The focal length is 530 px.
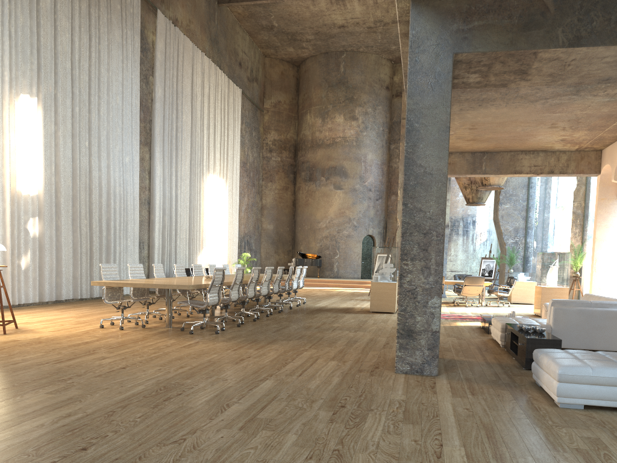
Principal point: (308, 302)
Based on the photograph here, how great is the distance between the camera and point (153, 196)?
16458 millimetres

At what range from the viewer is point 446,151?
5353mm

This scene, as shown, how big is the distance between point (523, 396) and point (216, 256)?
17.9 metres

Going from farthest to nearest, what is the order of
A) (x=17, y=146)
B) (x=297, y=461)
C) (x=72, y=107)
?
(x=72, y=107), (x=17, y=146), (x=297, y=461)

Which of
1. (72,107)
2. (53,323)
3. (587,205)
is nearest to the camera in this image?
(53,323)

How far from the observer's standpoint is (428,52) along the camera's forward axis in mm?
5325

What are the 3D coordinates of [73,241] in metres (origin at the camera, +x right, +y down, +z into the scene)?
(-5.67, -1.48, 12.75)

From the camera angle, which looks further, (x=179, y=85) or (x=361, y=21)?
(x=361, y=21)

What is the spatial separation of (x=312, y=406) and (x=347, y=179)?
23.5 m

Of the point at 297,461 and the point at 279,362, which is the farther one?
the point at 279,362

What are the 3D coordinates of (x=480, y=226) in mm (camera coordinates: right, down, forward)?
(8395, -3715, 25840)

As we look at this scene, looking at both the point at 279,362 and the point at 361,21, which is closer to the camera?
the point at 279,362

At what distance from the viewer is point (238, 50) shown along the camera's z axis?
23422 millimetres

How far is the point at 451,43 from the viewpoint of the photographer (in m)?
5.27

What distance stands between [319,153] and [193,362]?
22.7m

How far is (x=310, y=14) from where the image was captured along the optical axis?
22.4 metres

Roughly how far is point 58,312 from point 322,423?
8438 mm

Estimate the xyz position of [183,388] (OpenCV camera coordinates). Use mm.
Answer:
(-1108, 756, 4691)

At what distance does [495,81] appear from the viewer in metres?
6.04

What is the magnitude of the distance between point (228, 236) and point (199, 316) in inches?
487

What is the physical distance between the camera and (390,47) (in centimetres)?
2561

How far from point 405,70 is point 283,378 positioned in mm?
4827

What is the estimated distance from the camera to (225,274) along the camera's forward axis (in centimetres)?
1366
